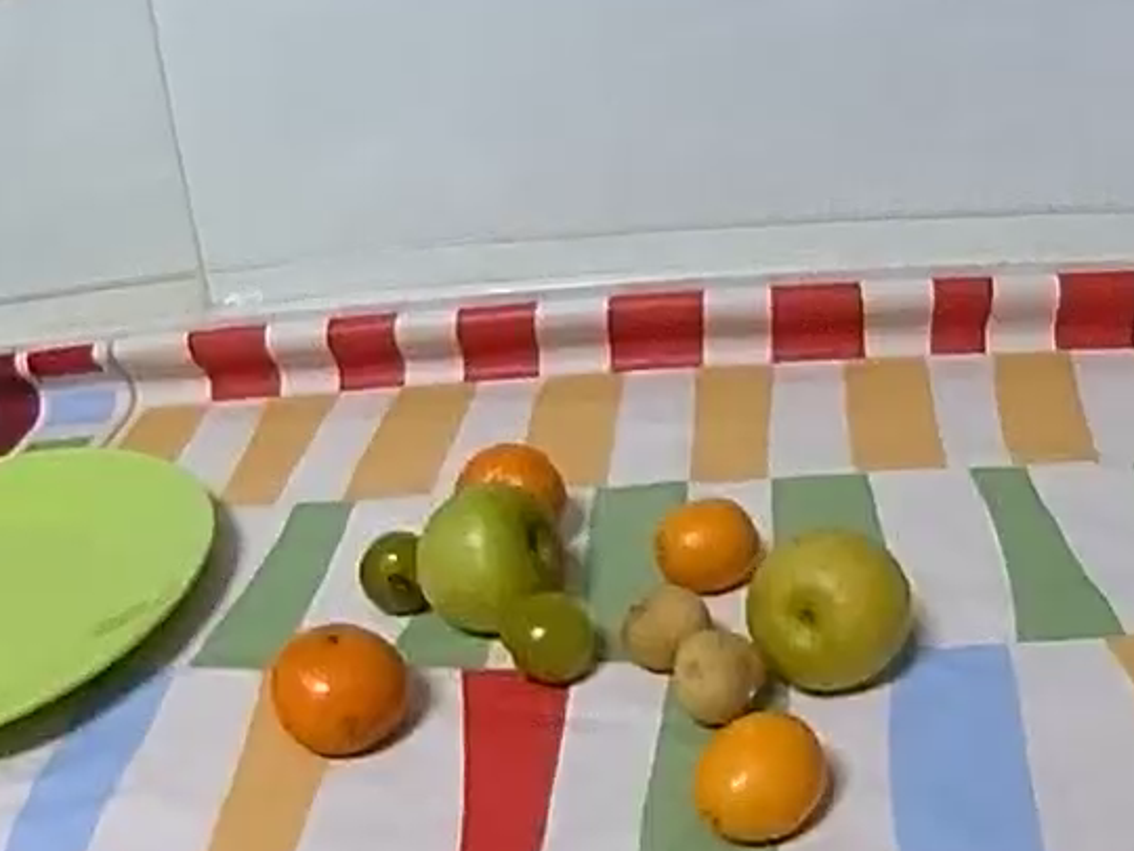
- Suppose a hand passes sideways just in front of the lens, blocking the green apple @ (494, 557) earlier than the yellow-green apple @ (830, 610). From which side, right or left, did it enter?
- left
- Starting your eye at the green apple @ (494, 557) in the image and moving it to the yellow-green apple @ (830, 610), does your gaze move right or left?
- right
